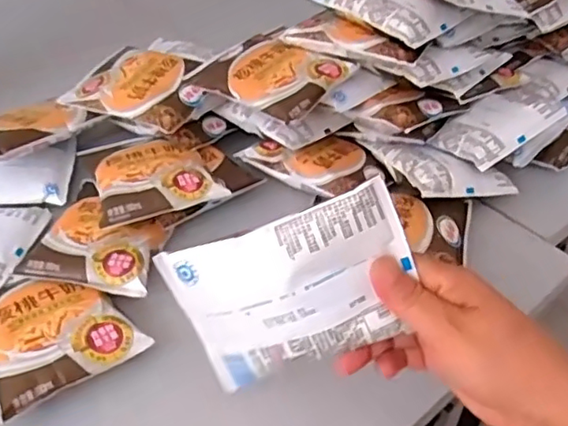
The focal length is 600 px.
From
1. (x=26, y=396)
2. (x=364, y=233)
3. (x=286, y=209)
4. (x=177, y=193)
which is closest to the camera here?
(x=364, y=233)

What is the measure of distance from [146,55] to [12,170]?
6.38 inches

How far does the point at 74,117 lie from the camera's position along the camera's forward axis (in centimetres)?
53.6

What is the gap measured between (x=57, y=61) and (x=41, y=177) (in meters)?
0.326

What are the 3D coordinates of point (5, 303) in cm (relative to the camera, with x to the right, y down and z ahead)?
(-19.4, 6.3, 41.6)

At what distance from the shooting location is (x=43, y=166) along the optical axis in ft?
1.735

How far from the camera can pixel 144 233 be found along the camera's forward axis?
18.38 inches

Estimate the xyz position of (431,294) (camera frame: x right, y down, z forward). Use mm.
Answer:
(80, 44, 323)

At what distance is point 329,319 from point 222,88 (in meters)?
0.264

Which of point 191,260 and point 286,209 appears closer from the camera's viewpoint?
point 191,260

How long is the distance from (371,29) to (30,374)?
0.385 meters

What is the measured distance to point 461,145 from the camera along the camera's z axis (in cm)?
51.6

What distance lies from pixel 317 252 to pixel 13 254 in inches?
10.36

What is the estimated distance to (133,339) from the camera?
40.2 centimetres

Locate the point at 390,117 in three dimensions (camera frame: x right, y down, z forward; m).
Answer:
(0.091, -0.082, 0.512)

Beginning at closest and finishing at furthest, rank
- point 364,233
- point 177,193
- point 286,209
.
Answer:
point 364,233 → point 177,193 → point 286,209

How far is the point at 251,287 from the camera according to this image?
0.329m

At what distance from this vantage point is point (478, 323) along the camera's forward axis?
30.7 cm

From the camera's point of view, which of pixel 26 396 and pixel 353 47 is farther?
pixel 353 47

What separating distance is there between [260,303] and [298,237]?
0.044 meters

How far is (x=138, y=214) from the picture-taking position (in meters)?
0.450

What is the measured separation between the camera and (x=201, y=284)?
33.1 cm
